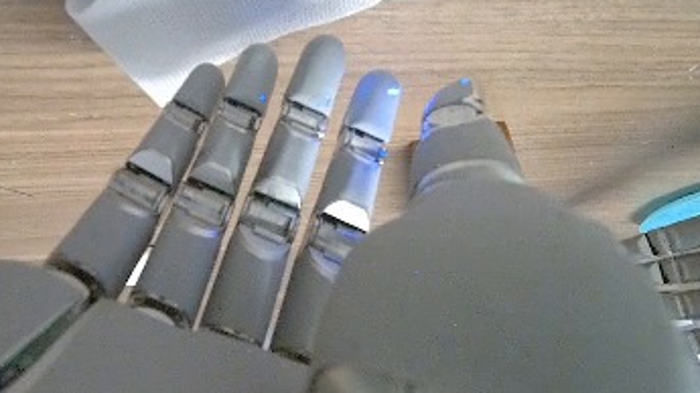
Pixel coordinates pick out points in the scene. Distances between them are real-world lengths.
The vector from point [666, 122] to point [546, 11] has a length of 154 millimeters.
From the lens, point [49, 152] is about 230 millimeters away.
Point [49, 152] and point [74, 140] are 20 millimeters apart.
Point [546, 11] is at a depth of 219 millimeters.
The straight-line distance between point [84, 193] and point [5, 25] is 138 millimeters.
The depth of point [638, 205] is 454 millimeters.
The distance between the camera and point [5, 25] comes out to 157 millimeters.
